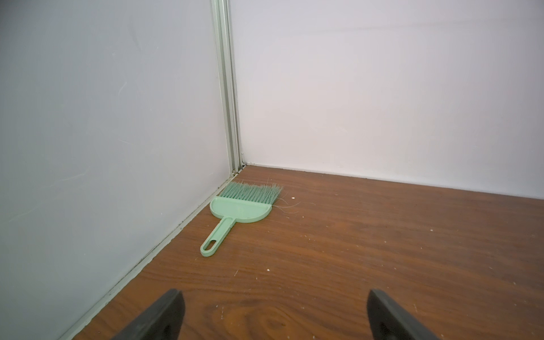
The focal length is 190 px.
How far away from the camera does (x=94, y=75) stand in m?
0.229

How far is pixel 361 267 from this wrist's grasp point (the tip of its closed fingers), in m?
0.212

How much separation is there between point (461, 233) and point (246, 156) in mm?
499

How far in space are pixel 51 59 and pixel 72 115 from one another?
0.051 meters

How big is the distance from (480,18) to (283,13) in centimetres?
35.7

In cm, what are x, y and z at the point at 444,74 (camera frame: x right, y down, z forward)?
(34.4, -20.8, 38.2)

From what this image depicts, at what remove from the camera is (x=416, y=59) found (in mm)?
386

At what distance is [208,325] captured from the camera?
0.665 ft

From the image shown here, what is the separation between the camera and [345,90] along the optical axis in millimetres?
443

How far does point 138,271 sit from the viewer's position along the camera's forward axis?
261 millimetres

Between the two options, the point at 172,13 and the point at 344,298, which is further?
the point at 172,13

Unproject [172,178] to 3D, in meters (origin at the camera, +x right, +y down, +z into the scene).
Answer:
(-0.188, -0.011, 0.360)

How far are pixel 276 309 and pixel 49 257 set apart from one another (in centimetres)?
25.0

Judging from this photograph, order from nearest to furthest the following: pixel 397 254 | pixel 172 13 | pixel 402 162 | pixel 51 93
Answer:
pixel 51 93, pixel 397 254, pixel 172 13, pixel 402 162

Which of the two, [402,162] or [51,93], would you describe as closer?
[51,93]

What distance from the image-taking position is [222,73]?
47.0cm

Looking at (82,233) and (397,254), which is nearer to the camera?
(82,233)

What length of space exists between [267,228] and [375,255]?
0.168 m

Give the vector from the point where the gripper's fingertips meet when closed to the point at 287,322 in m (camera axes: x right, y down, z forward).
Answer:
(0.016, 0.087, 0.109)

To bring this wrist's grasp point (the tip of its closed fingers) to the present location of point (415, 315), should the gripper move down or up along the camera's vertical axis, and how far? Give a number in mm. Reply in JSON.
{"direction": "down", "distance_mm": 81}

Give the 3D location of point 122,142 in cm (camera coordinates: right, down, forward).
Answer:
(-21.0, -5.6, 26.7)

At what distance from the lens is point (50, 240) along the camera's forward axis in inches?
7.99

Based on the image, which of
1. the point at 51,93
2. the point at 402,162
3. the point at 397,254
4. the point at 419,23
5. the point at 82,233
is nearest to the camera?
the point at 51,93

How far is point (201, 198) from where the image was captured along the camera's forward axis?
0.440 m

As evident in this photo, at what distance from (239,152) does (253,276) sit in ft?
1.253

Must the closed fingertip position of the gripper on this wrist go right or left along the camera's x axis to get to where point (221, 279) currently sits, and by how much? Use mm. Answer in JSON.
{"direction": "left", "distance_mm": 66}

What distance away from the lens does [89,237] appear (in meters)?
0.236
